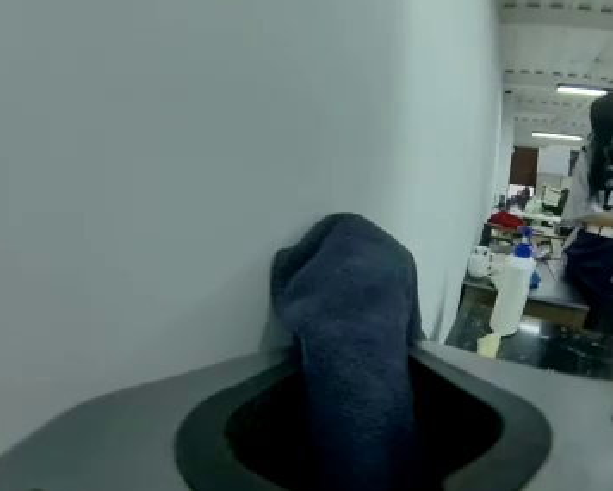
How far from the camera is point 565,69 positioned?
195.9 centimetres

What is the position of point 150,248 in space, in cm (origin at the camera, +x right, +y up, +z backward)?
(-4.3, -0.2, -6.8)

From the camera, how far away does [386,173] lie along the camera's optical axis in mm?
175

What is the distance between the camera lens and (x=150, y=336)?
7.2 cm

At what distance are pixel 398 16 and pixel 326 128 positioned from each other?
131mm

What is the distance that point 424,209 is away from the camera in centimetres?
27.6

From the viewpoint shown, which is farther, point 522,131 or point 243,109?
point 522,131

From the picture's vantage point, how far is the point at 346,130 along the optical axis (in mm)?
125

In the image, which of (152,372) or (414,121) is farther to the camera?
(414,121)

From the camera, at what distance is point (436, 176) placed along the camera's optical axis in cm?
29.8

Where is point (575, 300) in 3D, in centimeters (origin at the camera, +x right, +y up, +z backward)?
(97.6, -24.5, -65.2)

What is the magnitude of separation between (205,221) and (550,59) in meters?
4.378

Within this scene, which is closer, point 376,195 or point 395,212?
point 376,195

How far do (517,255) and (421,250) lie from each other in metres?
0.242

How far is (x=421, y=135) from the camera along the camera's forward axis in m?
0.221

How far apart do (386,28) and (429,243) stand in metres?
0.271

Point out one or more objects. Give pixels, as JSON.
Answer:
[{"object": "person", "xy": [612, 209]}]

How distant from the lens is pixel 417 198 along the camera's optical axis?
24.9 cm
